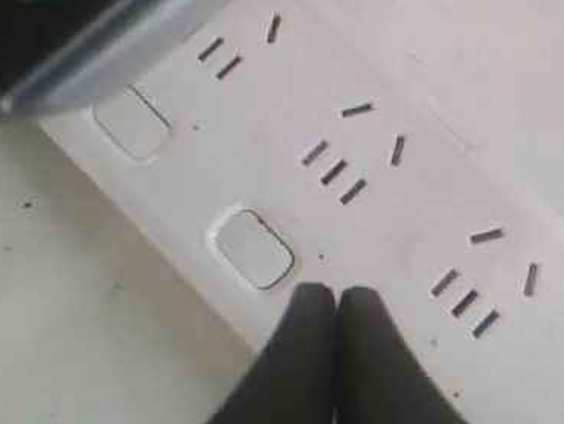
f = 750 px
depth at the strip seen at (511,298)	182 mm.
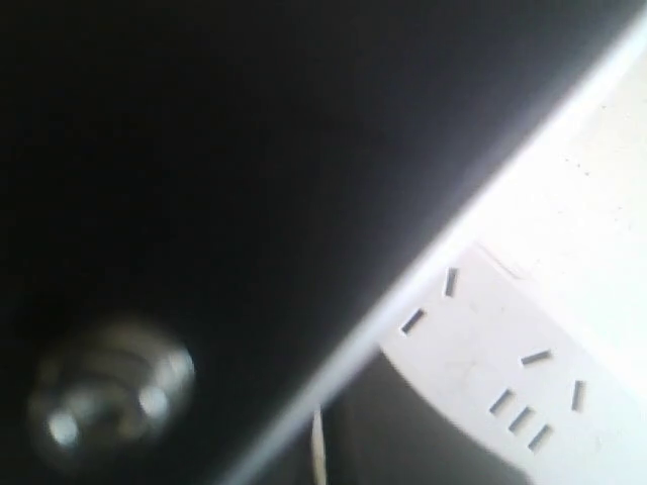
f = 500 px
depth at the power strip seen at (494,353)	144 mm.
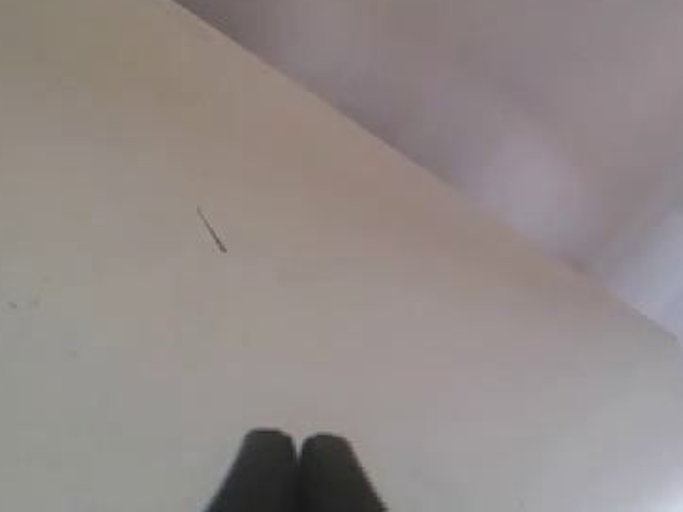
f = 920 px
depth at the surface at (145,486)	329 mm.
